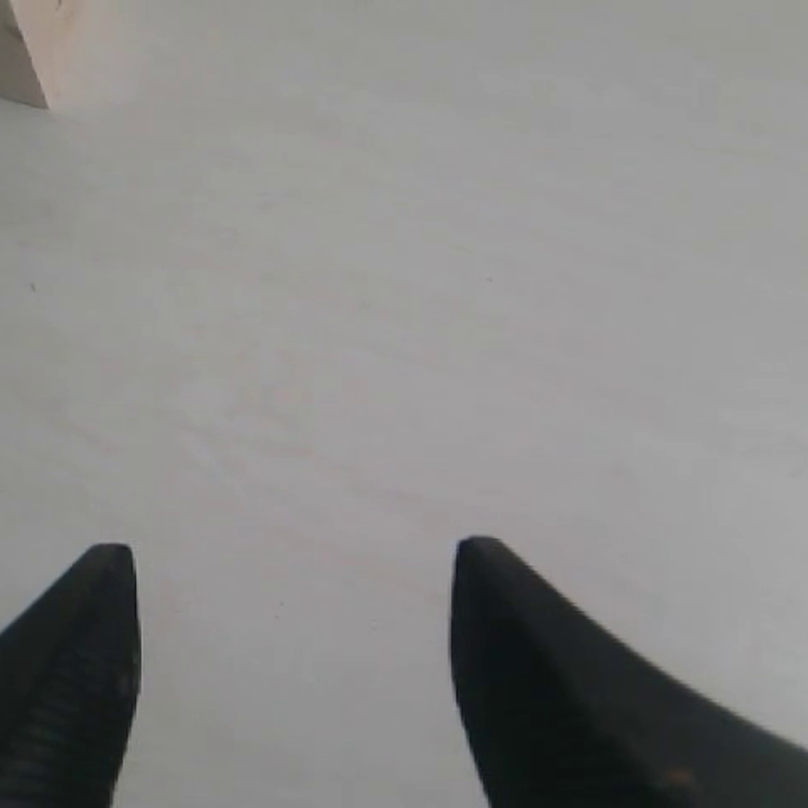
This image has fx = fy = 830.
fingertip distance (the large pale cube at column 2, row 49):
29.8 cm
